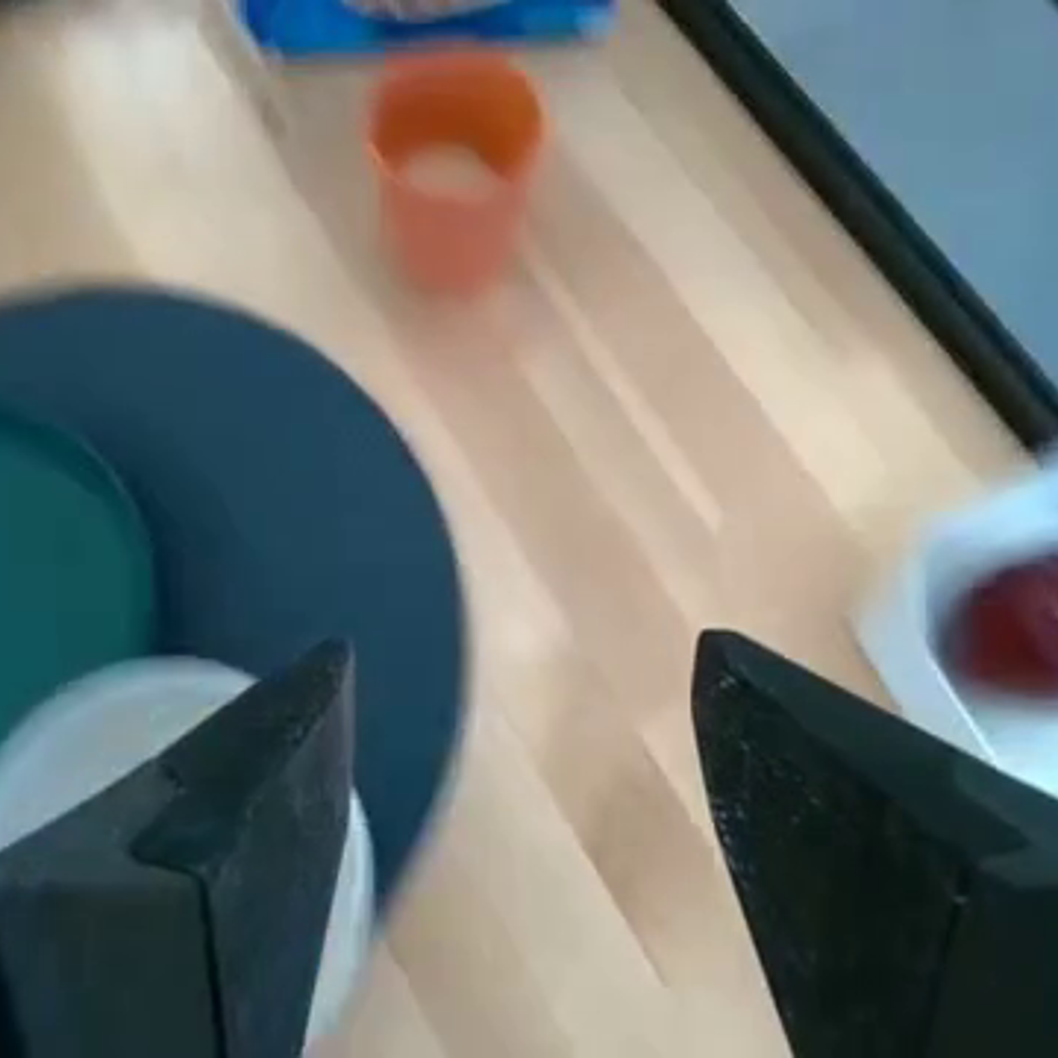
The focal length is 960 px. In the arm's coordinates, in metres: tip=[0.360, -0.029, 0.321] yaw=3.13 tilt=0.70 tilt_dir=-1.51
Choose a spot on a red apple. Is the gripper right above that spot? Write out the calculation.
Red apple: at (1053, 624)
Going straight down, the gripper lands at: (498, 812)
Error right in the picture ~ 0.214 m
Error up in the picture ~ 0.064 m
Picture right, in the arm's axes = (cos(yaw), sin(yaw)) = (cos(3.13), sin(3.13)) = (-1.000, 0.012)
Picture up, in the arm's axes = (-sin(yaw), cos(yaw)) = (-0.012, -1.000)
Move = error right * picture right + error up * picture up = 0.214 * (-1.000, 0.012) + 0.064 * (-0.012, -1.000) = (-0.215, -0.061) m
New position = tip + move = (0.360, -0.029) + (-0.215, -0.061) = (0.145, -0.090) m
Length of the move = sqrt((-0.215)**2 + (-0.061)**2) = 0.223 m
Lined up (within 0.02 m)? 0.223 >= 0.02, so no
